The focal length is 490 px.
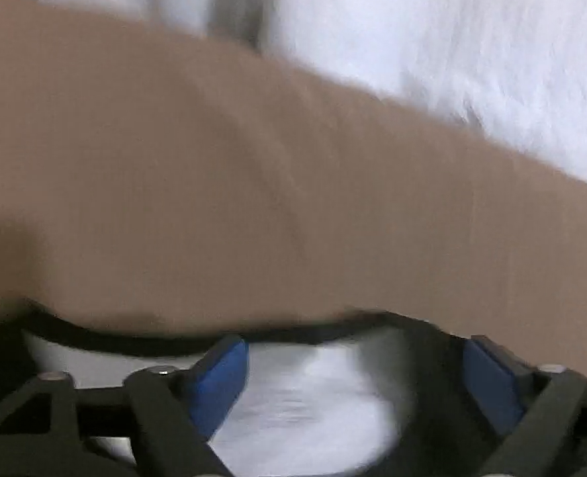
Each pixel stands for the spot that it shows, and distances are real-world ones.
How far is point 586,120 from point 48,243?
0.508 m

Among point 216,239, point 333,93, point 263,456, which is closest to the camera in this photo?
point 263,456

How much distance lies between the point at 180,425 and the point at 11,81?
422 millimetres

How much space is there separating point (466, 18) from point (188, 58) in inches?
10.56

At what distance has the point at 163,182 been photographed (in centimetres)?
32.0

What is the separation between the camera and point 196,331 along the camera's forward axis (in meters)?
0.258

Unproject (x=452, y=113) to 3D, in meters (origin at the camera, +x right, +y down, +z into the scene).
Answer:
(0.167, -0.135, 0.494)

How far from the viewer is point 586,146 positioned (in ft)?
1.516

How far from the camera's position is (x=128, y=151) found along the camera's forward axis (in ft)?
1.103

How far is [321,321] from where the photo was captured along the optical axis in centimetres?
26.5

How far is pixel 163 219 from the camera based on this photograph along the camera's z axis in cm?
30.2

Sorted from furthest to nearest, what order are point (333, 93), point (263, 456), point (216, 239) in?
point (333, 93) → point (216, 239) → point (263, 456)

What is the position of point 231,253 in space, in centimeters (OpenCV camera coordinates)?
(-3.7, 0.9, 29.1)

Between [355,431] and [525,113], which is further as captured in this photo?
[525,113]

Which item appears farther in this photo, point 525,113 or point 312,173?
point 525,113

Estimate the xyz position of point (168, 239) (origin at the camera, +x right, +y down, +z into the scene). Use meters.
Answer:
(-0.076, 0.000, 0.294)

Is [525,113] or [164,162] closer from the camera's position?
[164,162]

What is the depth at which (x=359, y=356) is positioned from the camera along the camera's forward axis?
25.0cm

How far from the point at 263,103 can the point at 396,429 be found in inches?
10.26

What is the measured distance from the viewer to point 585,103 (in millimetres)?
439

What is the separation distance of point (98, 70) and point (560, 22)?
0.439 meters

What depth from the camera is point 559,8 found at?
15.68 inches

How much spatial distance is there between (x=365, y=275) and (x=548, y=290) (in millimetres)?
126
